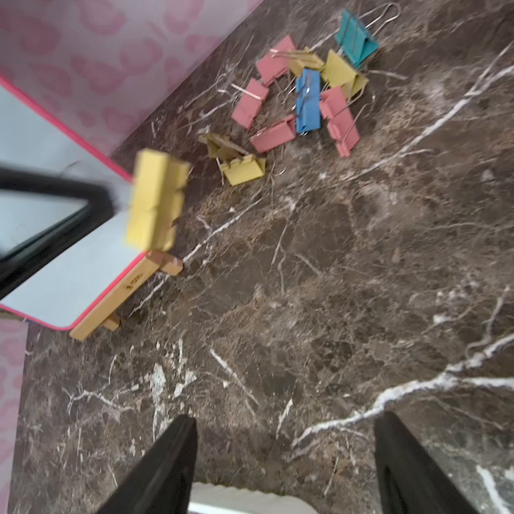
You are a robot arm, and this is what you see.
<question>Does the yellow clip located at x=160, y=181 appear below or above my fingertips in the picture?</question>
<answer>The yellow clip located at x=160, y=181 appears above the fingertips in the picture.</answer>
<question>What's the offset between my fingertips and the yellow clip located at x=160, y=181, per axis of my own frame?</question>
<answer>About 71mm left, 49mm up and 112mm forward.</answer>
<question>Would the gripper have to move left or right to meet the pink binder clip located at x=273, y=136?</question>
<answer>left</answer>
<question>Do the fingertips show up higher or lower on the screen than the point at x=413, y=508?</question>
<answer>The fingertips are higher in the image.</answer>
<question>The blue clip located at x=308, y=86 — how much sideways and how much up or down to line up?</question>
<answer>Move the gripper 26mm right and 100mm up.</answer>
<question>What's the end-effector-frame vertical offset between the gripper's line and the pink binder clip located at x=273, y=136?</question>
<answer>About 55mm up.</answer>
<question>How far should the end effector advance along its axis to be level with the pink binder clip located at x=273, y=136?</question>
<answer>Something like 295mm.</answer>
